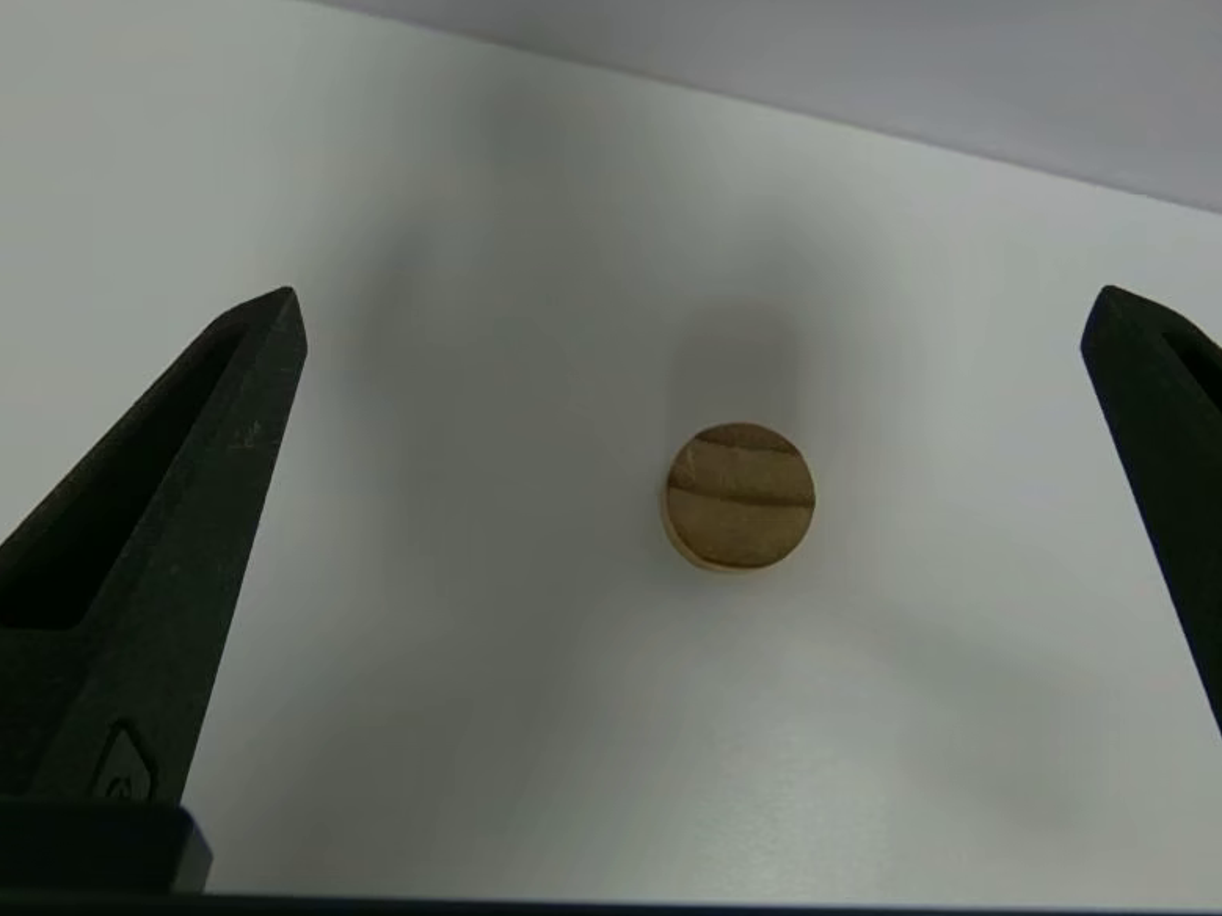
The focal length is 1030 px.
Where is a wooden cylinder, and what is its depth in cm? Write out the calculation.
Location: (738, 497)
Edge pixels: (662, 496), (816, 496)
Size in the image = 816 - 662 = 154 px
Physical size ~ 3.5 cm
Depth = focal length * physical size / size in the image = 1030 * 3.5 / 154 = 23.4 cm
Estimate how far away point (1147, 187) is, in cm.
27.1
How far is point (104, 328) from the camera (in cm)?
25.6
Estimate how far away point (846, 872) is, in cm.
22.5
